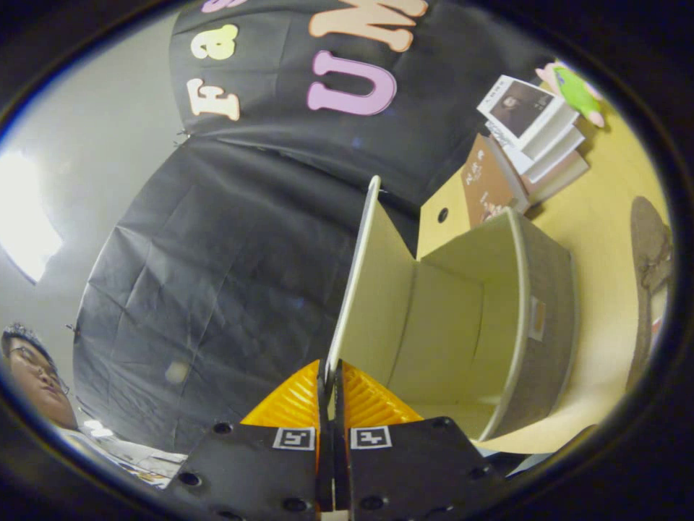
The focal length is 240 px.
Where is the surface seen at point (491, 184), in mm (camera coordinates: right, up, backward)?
(300, 180, -401)

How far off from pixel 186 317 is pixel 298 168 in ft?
2.84

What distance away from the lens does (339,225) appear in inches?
38.21

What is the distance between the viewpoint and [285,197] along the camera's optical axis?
3.223 ft

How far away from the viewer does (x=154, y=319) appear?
0.70 meters

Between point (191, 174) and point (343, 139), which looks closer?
point (343, 139)

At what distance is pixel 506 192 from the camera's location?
1.116 ft

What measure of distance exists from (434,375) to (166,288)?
0.99 metres

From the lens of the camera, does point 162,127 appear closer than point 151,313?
No

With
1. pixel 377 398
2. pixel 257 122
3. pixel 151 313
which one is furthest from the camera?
pixel 257 122

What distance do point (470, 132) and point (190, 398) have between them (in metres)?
1.50

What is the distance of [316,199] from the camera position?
0.97 m

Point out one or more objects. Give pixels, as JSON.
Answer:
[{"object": "yellow table", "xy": [601, 218]}]

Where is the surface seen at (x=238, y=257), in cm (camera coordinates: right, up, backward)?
(-42.3, 1.4, -86.5)

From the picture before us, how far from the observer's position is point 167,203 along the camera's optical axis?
2.974 ft

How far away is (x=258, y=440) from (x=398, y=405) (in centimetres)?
6.1

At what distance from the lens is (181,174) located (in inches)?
38.44

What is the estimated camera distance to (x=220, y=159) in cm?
98.8
